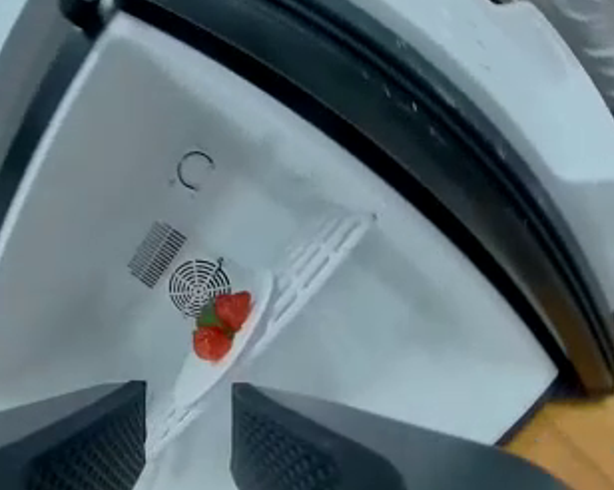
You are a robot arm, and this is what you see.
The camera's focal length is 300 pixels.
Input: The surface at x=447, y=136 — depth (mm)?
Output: 133
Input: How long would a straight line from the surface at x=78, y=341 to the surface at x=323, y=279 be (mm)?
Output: 354
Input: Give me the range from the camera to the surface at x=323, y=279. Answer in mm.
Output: 217
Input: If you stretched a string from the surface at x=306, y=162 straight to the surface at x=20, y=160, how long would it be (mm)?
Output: 177
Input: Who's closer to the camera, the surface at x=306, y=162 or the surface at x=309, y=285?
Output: surface at x=306, y=162
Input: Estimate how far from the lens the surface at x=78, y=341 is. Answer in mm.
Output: 323
